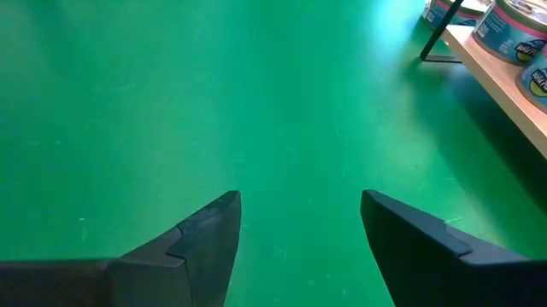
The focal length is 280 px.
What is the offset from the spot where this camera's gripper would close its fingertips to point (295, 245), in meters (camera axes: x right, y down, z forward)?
(0.001, 0.042, 0.075)

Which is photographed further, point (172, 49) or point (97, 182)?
point (172, 49)

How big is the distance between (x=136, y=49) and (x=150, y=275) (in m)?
0.285

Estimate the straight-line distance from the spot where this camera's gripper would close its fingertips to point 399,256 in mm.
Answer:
40

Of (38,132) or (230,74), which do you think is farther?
(230,74)

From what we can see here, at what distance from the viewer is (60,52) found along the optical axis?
251mm

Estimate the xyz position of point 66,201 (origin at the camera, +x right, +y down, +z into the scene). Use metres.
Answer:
(-0.134, 0.030, 0.173)

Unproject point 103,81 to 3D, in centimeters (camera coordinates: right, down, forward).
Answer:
(-15.2, -6.4, 23.9)

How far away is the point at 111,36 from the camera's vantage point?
27.9 cm

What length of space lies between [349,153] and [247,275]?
0.131 metres

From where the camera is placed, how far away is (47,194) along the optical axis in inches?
6.85

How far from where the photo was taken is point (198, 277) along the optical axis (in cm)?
6.5

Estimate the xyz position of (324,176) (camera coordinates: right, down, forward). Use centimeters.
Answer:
(3.7, 1.7, 22.2)

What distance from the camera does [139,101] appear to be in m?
0.234

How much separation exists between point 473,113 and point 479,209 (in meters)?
0.130

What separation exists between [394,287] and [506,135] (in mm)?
304

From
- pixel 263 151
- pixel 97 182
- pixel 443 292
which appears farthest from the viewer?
pixel 263 151

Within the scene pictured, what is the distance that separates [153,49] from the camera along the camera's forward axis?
278 millimetres

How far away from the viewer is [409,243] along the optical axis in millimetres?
74

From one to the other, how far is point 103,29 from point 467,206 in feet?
1.256

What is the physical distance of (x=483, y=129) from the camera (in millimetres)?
294

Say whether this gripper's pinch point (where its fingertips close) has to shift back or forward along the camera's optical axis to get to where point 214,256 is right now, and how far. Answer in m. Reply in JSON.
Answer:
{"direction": "back", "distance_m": 0.034}

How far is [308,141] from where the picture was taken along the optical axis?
24.1 cm

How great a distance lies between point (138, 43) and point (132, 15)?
0.055 meters

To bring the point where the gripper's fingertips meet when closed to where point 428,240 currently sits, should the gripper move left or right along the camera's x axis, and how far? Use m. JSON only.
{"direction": "right", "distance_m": 0.026}

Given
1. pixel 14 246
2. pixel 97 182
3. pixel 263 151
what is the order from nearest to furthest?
pixel 14 246
pixel 97 182
pixel 263 151

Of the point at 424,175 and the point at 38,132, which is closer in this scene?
the point at 38,132
